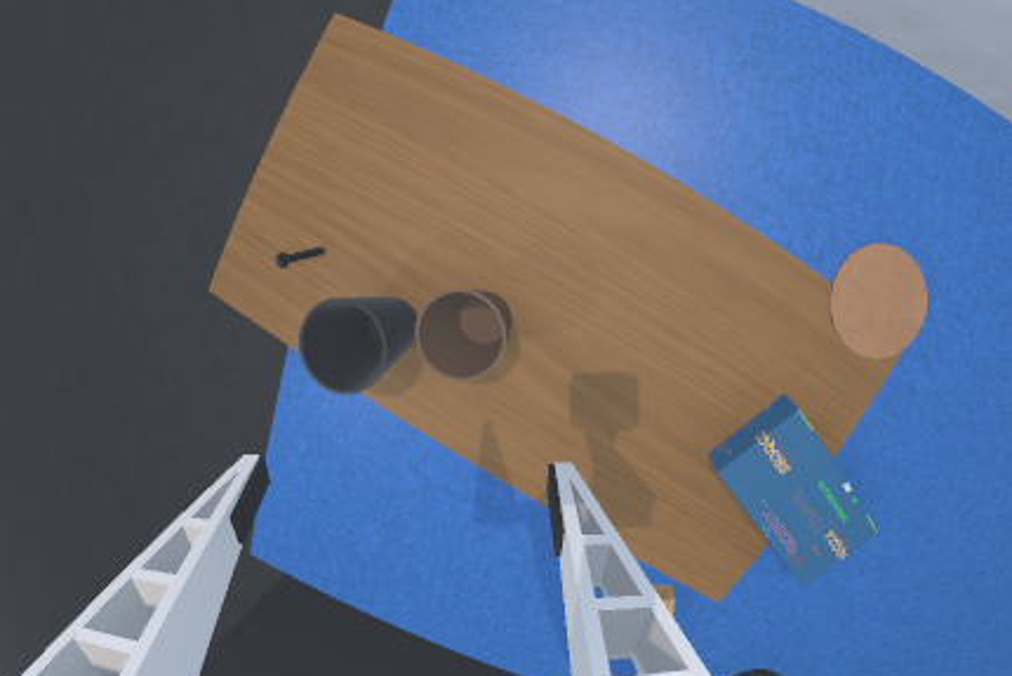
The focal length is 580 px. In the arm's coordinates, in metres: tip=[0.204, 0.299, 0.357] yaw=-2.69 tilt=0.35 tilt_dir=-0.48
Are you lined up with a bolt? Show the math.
Bolt: pixel (285, 260)
Where the gripper would land: (551, 304)
Error right in the picture: about -0.254 m
Error up in the picture: about 0.035 m
Picture right, in the arm's axes = (cos(yaw), sin(yaw)) = (cos(-2.69), sin(-2.69)) = (-0.900, -0.436)
Picture up, in the arm's axes = (-sin(yaw), cos(yaw)) = (0.436, -0.900)
Move = error right * picture right + error up * picture up = -0.254 * (-0.900, -0.436) + 0.035 * (0.436, -0.900) = (0.244, 0.079) m
New position = tip + move = (0.204, 0.299) + (0.244, 0.079) = (0.448, 0.378) m
Distance to move = sqrt(0.244^2 + 0.079^2) = 0.256 m
Lined up (within 0.02 m)? 0.256 >= 0.02, so no
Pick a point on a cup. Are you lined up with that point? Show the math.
Cup: pixel (462, 333)
Where the gripper would land: (551, 304)
Error right in the picture: about -0.077 m
Error up in the picture: about -0.028 m
Picture right, in the arm's axes = (cos(yaw), sin(yaw)) = (cos(-2.69), sin(-2.69)) = (-0.900, -0.436)
Picture up, in the arm's axes = (-sin(yaw), cos(yaw)) = (0.436, -0.900)
Move = error right * picture right + error up * picture up = -0.077 * (-0.900, -0.436) + (-0.028) * (0.436, -0.900) = (0.057, 0.059) m
New position = tip + move = (0.204, 0.299) + (0.057, 0.059) = (0.261, 0.358) m
Distance to move = sqrt(0.057^2 + 0.059^2) = 0.082 m
Lined up (within 0.02 m)? 0.082 >= 0.02, so no
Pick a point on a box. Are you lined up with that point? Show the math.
Box: pixel (794, 491)
Where the gripper would land: (551, 304)
Error right in the picture: about 0.223 m
Error up in the picture: about -0.140 m
Picture right, in the arm's axes = (cos(yaw), sin(yaw)) = (cos(-2.69), sin(-2.69)) = (-0.900, -0.436)
Picture up, in the arm's axes = (-sin(yaw), cos(yaw)) = (0.436, -0.900)
Move = error right * picture right + error up * picture up = 0.223 * (-0.900, -0.436) + (-0.140) * (0.436, -0.900) = (-0.262, 0.029) m
New position = tip + move = (0.204, 0.299) + (-0.262, 0.029) = (-0.058, 0.328) m
Distance to move = sqrt((-0.262)^2 + 0.029^2) = 0.264 m
Lined up (within 0.02 m)? 0.264 >= 0.02, so no
